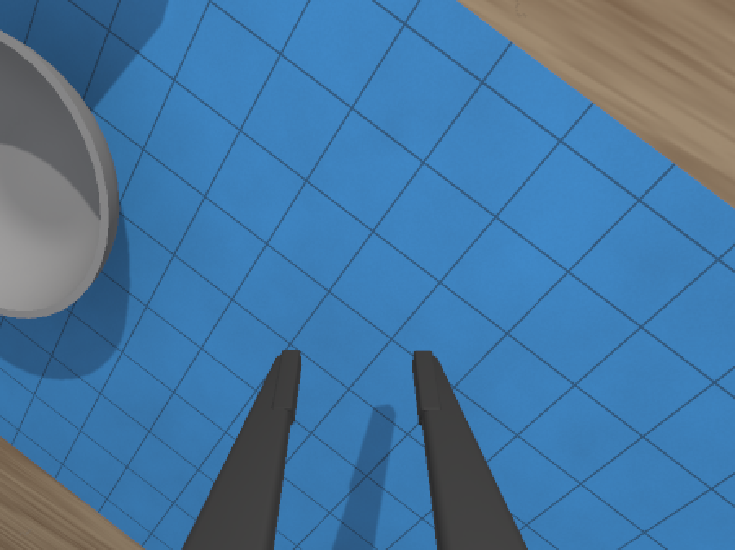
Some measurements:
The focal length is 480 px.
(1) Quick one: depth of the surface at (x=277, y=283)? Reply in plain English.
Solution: Its depth is about 17.7 cm.
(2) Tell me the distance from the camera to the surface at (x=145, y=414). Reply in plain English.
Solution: The camera is 21.6 cm from the surface at (x=145, y=414).
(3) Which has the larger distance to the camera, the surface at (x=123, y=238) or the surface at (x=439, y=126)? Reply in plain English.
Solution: The surface at (x=123, y=238), it's more distant.
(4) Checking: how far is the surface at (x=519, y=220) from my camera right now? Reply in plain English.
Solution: Maybe 14.9 cm.
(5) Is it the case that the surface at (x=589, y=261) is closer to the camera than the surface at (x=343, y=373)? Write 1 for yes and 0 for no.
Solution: 1
